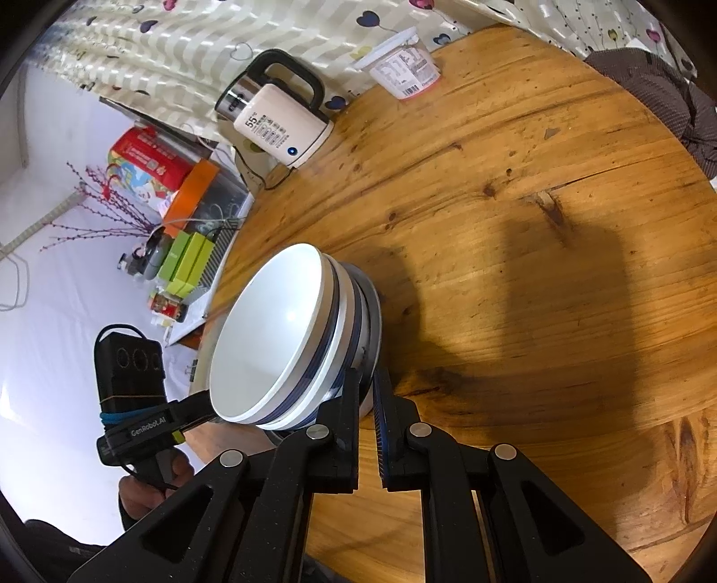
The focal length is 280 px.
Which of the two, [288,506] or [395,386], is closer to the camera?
[288,506]

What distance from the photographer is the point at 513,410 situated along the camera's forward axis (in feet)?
0.362

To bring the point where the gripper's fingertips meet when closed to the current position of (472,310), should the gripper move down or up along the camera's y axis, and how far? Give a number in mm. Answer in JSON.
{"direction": "up", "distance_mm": 33}

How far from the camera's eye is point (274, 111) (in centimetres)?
42.3

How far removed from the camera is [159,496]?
0.484 ft

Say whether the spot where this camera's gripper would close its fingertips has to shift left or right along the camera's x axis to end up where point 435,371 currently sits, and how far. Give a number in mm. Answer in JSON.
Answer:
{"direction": "right", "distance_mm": 43}

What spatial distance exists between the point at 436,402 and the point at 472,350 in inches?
1.37

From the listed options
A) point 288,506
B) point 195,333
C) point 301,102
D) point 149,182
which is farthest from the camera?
point 195,333

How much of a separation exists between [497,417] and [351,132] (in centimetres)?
46.6

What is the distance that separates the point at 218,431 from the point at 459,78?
0.590 meters

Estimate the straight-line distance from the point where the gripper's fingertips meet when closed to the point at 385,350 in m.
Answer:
0.056

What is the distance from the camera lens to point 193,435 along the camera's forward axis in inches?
15.50

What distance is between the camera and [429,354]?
0.157 m

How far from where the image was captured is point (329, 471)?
0.065 metres

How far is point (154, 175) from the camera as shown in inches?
24.36

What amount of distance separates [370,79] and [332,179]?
350 mm

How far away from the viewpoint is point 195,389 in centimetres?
45.9

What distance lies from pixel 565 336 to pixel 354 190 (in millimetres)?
271

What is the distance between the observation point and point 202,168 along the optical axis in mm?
703

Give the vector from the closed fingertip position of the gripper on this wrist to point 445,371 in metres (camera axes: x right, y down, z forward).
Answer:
(0.048, 0.001, 0.017)

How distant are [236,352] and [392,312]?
0.116 meters

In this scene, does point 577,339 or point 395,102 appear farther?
point 395,102

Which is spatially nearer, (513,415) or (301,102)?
(513,415)

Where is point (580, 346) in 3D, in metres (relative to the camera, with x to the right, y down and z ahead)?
(0.104, 0.020, 0.098)

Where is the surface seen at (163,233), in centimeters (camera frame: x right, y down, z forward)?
(-61.8, -22.6, 69.7)

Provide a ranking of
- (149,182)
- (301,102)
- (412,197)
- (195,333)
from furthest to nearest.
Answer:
(195,333) → (149,182) → (301,102) → (412,197)

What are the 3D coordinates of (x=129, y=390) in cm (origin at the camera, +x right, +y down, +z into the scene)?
(-20.1, 7.6, 17.1)
